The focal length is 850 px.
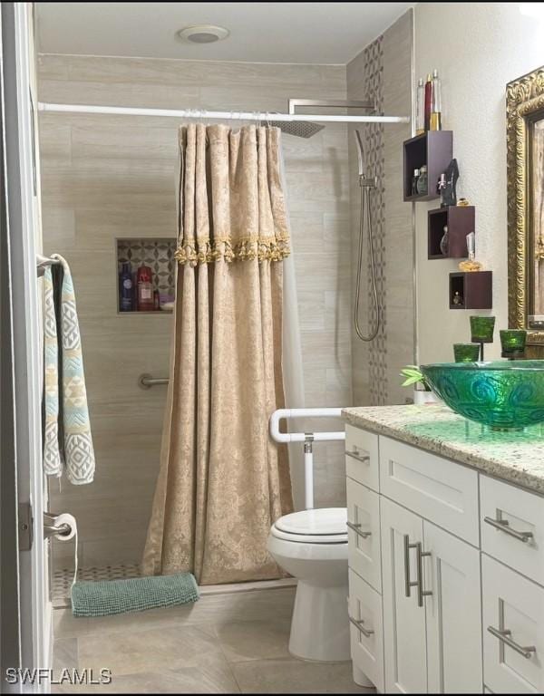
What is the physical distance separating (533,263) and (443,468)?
0.88 m

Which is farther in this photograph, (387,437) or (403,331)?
(403,331)

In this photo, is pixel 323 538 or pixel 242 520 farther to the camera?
pixel 242 520

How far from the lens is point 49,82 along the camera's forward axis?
3.63 metres

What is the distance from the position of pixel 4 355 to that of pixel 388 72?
2.75m

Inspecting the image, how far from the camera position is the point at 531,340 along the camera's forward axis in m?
2.47

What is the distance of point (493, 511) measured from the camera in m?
1.65

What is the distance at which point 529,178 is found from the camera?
8.13ft

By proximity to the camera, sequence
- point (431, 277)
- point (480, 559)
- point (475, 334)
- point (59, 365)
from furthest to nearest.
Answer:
point (431, 277) > point (475, 334) > point (59, 365) > point (480, 559)

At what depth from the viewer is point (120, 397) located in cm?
373

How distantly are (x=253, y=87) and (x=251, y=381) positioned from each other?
1429 mm

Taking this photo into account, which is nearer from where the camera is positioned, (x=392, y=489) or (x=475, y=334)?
(x=392, y=489)

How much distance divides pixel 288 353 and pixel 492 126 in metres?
1.19

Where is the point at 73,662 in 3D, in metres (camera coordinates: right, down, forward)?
(-0.63, 1.00, 2.70)

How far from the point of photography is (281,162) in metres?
3.34

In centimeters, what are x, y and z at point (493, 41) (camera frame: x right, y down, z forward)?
(69, -96, 266)

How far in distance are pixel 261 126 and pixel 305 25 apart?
0.43 metres

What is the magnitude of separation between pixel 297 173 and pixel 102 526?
181 cm

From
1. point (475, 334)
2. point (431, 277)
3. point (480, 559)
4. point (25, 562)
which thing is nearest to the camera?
point (25, 562)

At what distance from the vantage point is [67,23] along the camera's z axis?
10.7 feet

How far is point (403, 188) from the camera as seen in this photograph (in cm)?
312

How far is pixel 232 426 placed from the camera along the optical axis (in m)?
3.27

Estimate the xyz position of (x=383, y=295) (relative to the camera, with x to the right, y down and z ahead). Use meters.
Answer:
(0.48, -0.22, 3.62)
